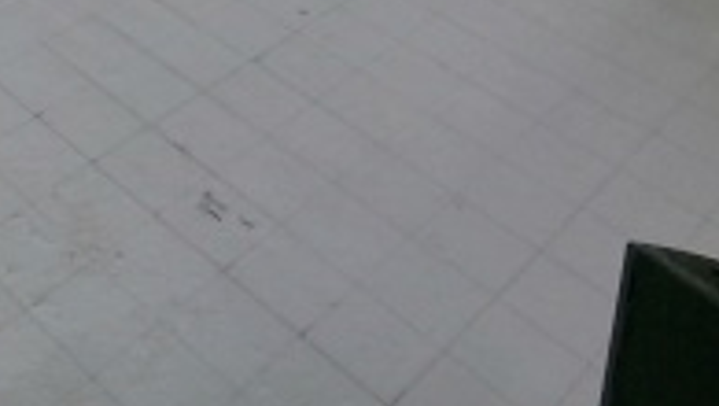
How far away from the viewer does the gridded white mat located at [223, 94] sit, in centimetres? Its depth is about 22.3 centimetres.
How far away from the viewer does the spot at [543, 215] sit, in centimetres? Its depth is about 21.3 centimetres.
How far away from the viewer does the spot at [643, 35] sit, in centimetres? Its depth is about 27.2 centimetres.
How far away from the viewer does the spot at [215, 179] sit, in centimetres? Its depth is about 20.2 centimetres.
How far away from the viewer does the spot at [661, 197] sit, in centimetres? Its depth is about 22.5 centimetres.
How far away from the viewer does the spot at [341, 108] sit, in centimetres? Its depth is about 22.7 centimetres.
